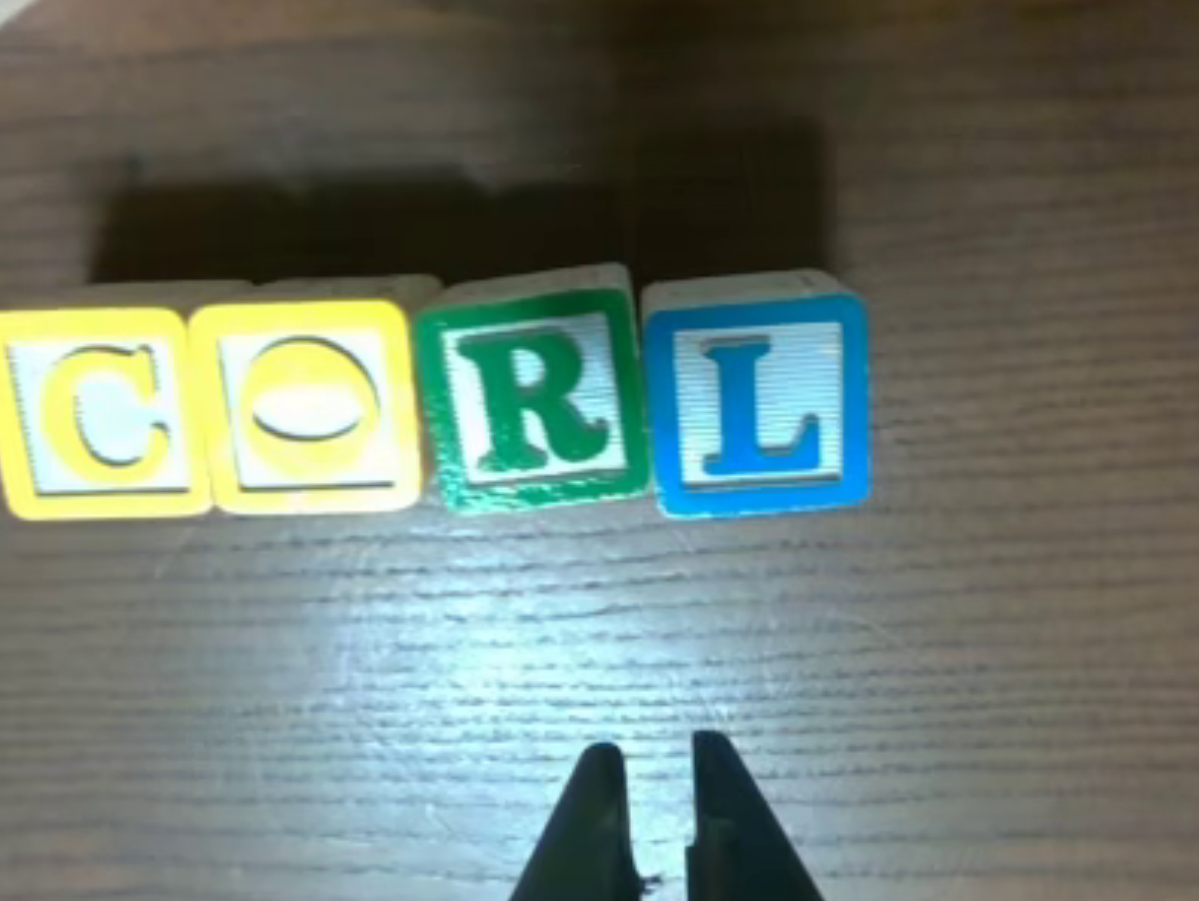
> With x increasing rightward, is the step dx from the image centre to the yellow block at (x=299, y=363) positive? Return JSON.
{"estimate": "no"}
> An arm moving in from the image's right side grabs the first object it reaches horizontally. Which is it, the yellow block at (x=299, y=363) or the cube at (x=753, y=336)? Return JSON.
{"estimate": "the cube"}
